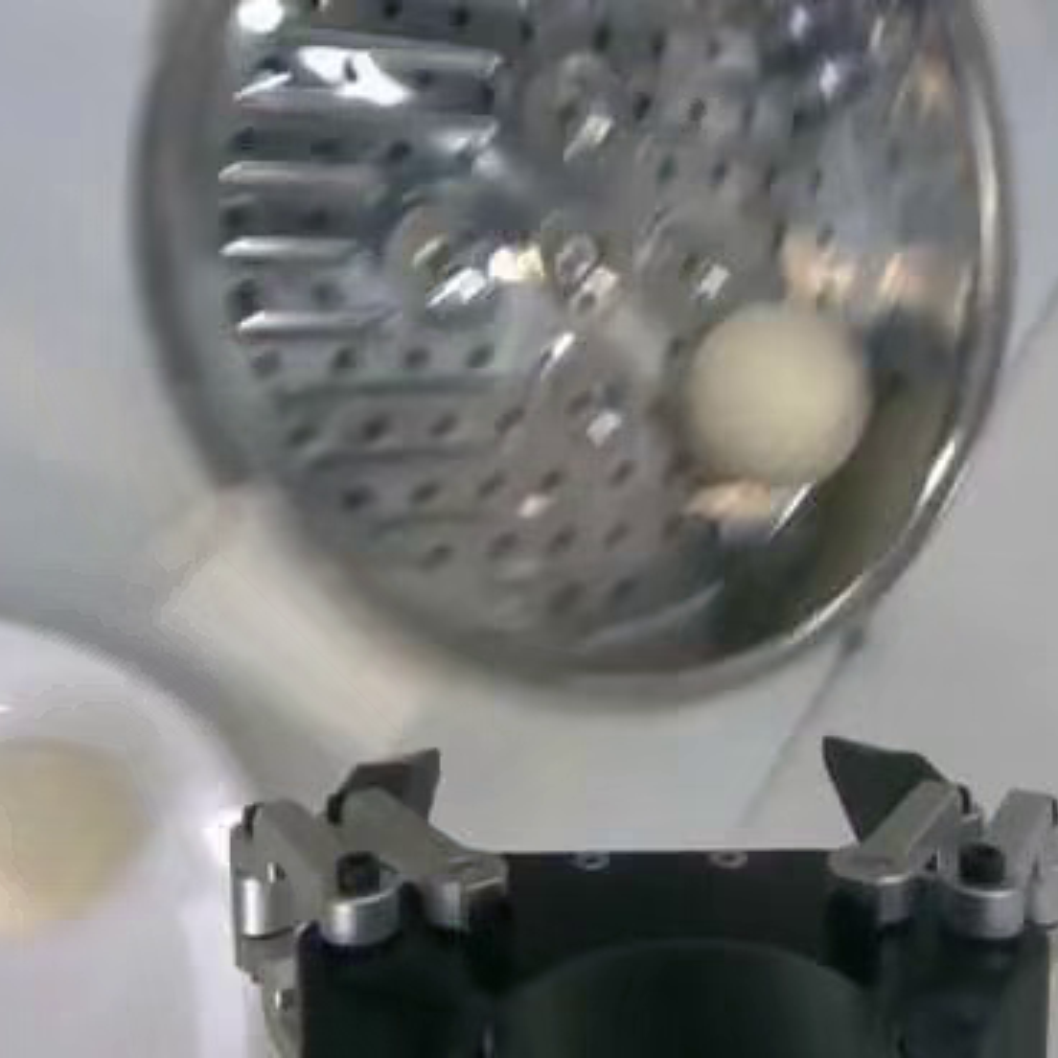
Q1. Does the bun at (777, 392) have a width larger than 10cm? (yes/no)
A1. No.

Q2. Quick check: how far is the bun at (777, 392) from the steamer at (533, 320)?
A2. Straight line: 10cm.

